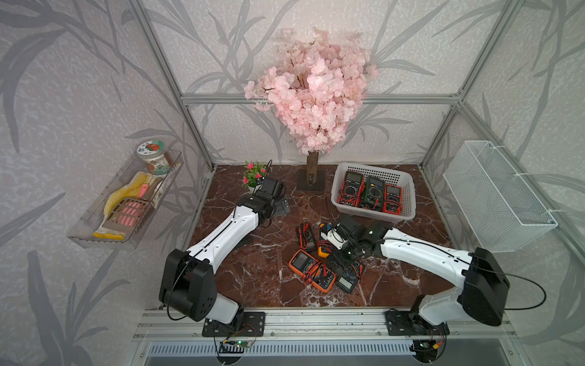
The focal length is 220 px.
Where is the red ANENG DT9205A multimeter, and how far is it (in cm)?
(351, 192), 100.3 cm
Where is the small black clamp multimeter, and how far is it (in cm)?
(306, 239), 90.6 cm
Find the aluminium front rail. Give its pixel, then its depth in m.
(292, 321), 0.766 m
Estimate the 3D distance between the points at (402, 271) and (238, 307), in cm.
60.9
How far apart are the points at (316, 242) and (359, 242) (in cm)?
34.4
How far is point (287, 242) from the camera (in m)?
0.946
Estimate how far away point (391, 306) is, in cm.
79.5
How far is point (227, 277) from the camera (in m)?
0.856
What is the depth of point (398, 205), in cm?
98.3
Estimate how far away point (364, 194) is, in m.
1.036
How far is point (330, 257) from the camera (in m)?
0.726
